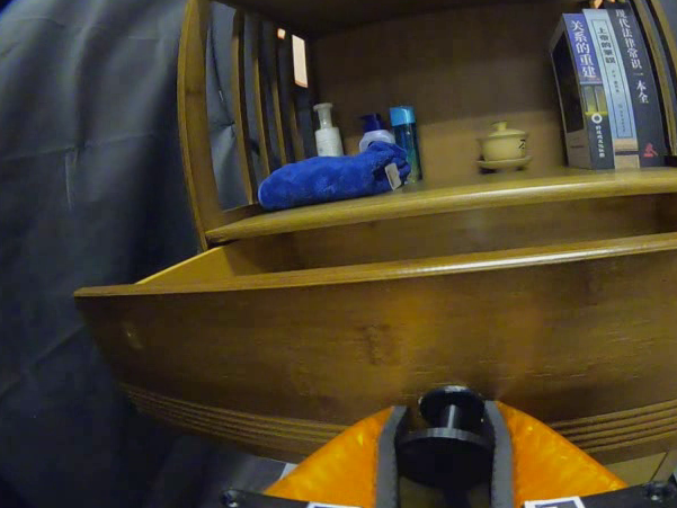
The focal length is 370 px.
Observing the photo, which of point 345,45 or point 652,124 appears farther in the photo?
point 345,45

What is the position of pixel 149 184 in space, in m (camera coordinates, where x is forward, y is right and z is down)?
(0.830, -0.489, -0.194)

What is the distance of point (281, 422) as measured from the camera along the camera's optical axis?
185 millimetres

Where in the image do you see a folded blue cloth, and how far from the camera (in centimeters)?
(330, 177), 46.2 centimeters

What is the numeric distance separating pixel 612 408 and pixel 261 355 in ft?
0.549

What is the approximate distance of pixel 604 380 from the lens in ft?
0.382

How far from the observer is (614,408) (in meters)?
0.117

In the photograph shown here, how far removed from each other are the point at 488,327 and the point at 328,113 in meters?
0.640

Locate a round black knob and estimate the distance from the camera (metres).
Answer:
[447,436], 0.109 metres

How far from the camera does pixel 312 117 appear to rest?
0.685m

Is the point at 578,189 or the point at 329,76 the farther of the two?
the point at 329,76

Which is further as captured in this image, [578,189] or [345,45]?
[345,45]

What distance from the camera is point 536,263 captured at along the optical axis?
0.114 meters

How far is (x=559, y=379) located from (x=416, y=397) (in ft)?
0.205

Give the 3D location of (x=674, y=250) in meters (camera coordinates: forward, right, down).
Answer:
(0.093, 0.119, -0.002)

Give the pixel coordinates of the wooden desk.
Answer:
[490,193]

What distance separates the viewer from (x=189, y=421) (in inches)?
8.64

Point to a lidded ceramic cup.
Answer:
(504, 144)

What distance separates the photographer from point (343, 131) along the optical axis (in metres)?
0.726

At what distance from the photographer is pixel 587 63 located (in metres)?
0.331
